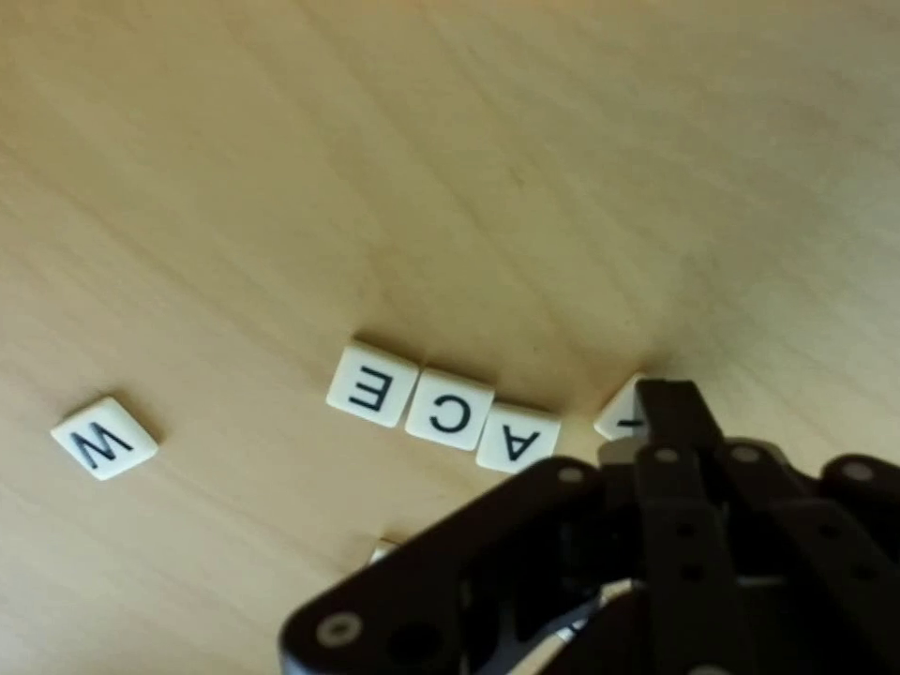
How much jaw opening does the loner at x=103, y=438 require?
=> Approximately 1.9 centimeters
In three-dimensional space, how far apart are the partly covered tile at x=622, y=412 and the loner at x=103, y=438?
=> Approximately 13.1 centimeters
